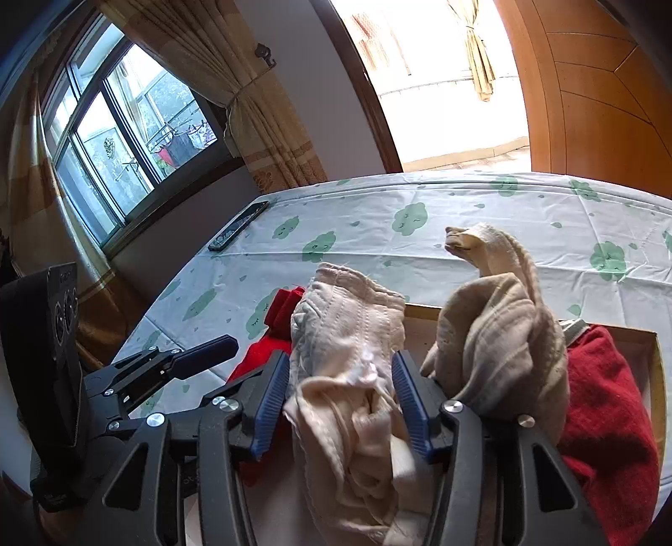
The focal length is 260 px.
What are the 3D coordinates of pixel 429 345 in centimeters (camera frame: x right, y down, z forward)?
(6.1, 3.9, 16.5)

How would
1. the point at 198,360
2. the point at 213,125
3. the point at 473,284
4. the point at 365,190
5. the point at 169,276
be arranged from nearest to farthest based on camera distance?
the point at 473,284
the point at 198,360
the point at 365,190
the point at 213,125
the point at 169,276

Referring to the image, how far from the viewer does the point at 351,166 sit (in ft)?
3.17

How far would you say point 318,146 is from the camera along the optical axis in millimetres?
914

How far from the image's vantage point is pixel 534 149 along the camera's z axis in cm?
88.3

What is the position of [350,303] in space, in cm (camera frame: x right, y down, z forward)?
(0.6, 0.8, 13.2)

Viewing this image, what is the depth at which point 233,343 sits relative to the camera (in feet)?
0.58

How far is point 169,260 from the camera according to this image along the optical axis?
1344 mm

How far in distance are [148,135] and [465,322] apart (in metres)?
1.65

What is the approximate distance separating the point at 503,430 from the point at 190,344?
0.34 metres

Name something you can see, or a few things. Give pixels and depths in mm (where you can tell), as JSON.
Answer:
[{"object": "curtained window", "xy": [139, 139]}, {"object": "drawer", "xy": [419, 311], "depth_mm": 172}, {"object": "beige garment", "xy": [495, 336], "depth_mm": 70}, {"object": "pale cream underwear", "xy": [348, 336], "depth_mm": 119}]

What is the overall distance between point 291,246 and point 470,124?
258.7 centimetres

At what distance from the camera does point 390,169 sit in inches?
37.81

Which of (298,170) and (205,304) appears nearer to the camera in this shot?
(205,304)

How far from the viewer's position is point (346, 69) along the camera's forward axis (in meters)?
0.68

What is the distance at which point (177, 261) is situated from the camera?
1.35 meters

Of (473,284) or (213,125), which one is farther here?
(213,125)

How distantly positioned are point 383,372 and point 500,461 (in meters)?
0.06
